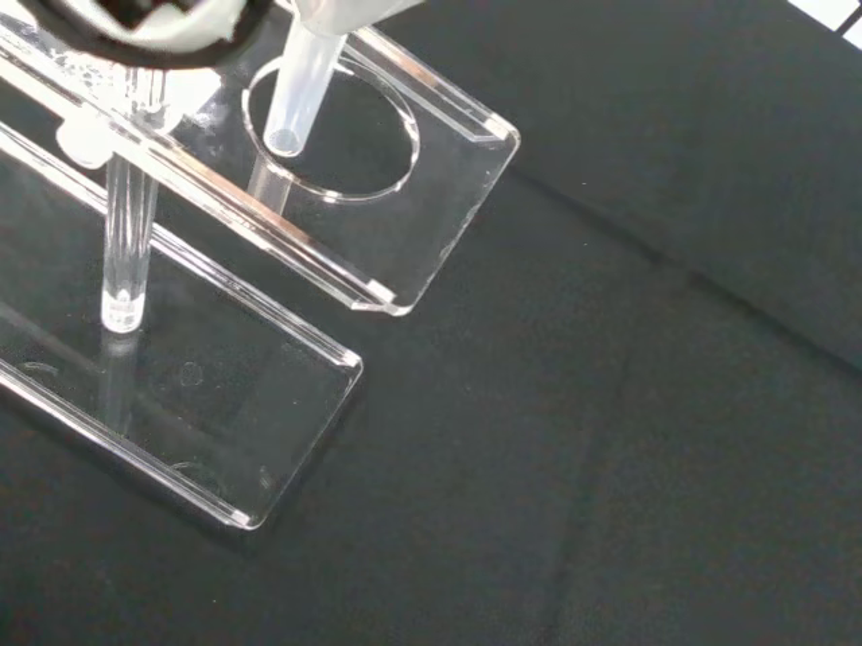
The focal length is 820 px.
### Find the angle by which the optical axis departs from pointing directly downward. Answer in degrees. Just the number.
34

